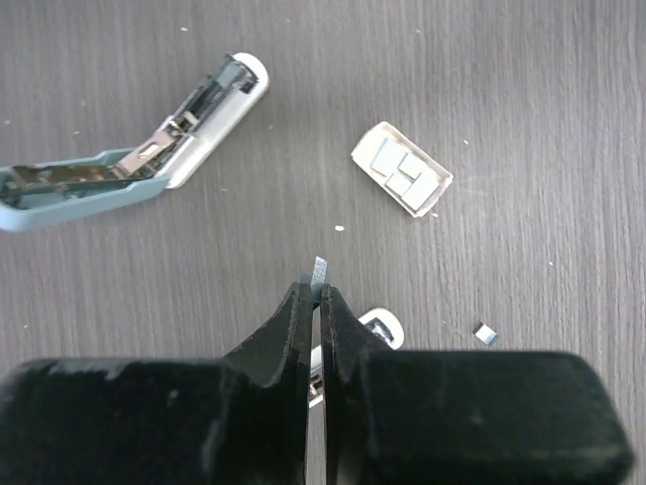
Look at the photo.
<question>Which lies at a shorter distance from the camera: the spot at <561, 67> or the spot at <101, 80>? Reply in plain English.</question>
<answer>Pretty sure it's the spot at <561, 67>.</answer>
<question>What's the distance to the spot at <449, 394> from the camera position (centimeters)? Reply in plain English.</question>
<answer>3.2 centimeters.</answer>
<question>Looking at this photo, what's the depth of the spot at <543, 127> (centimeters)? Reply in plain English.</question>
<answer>Its depth is about 24.3 centimeters.</answer>
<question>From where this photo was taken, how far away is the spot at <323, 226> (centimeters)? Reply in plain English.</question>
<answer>That's 26.5 centimeters.</answer>
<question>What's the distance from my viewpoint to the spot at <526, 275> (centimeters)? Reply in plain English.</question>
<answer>The camera is 25.0 centimeters from the spot at <526, 275>.</answer>
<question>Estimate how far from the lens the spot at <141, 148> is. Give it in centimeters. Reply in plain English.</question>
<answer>Its depth is about 23.7 centimeters.</answer>
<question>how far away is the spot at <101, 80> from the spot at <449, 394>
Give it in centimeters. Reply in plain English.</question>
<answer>Around 32.7 centimeters.</answer>
